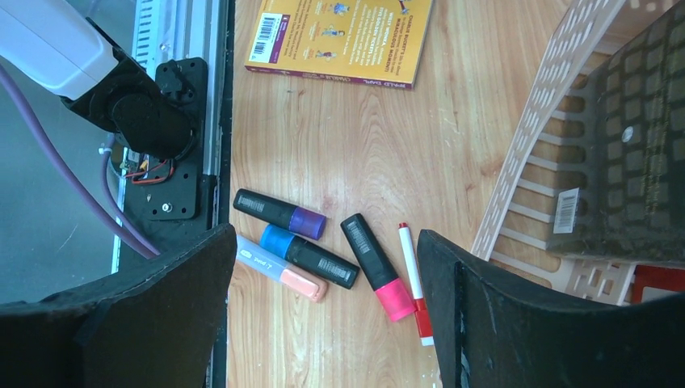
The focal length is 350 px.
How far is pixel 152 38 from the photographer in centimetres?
45.8

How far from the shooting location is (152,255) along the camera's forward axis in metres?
0.399

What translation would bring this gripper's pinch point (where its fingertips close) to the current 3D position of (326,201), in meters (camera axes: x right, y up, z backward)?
(-0.007, 0.008, -0.215)

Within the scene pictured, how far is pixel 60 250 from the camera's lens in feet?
1.444

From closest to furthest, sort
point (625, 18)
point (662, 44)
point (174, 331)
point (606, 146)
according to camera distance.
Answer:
point (174, 331), point (662, 44), point (606, 146), point (625, 18)

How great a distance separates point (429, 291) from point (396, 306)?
0.201 m

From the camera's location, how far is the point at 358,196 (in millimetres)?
356

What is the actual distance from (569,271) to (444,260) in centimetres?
25.3

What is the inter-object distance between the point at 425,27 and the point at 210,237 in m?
0.337

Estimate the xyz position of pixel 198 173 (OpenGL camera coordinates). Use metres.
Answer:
(-0.162, 0.022, -0.399)

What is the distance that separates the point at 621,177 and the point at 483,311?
0.202 meters

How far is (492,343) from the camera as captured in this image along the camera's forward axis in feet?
0.240

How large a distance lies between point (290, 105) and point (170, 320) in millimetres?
329

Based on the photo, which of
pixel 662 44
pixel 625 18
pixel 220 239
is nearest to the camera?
pixel 220 239

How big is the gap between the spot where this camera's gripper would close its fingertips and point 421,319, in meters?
0.206

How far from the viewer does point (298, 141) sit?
38.4 cm

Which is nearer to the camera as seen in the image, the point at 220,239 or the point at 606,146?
the point at 220,239

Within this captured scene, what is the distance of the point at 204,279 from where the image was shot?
0.114 metres

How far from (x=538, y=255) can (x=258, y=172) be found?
0.291m

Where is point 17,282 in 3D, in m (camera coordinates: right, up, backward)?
(-0.420, -0.118, -0.449)

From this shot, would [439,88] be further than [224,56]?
No

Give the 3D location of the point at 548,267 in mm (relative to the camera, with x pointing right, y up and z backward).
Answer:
(184, -66, -302)

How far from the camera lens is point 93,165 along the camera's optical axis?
17.69 inches

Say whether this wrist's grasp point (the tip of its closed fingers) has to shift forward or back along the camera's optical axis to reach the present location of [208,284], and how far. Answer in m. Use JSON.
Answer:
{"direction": "back", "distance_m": 0.032}

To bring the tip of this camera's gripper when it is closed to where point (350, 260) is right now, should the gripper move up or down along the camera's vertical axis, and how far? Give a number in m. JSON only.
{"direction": "down", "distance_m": 0.051}

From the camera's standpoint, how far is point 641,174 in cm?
19.8

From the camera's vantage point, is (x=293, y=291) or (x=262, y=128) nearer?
(x=293, y=291)
